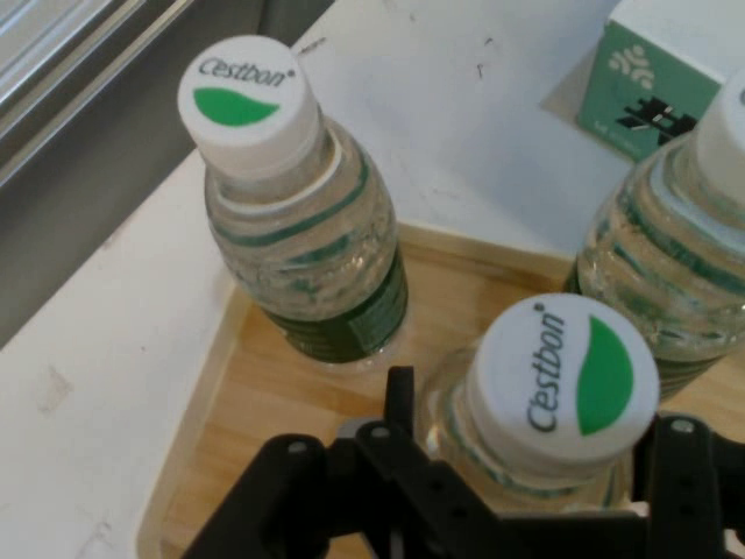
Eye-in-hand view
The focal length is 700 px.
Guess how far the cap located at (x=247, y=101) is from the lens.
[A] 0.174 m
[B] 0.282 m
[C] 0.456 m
A
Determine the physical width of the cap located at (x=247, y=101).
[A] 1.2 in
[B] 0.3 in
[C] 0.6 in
A
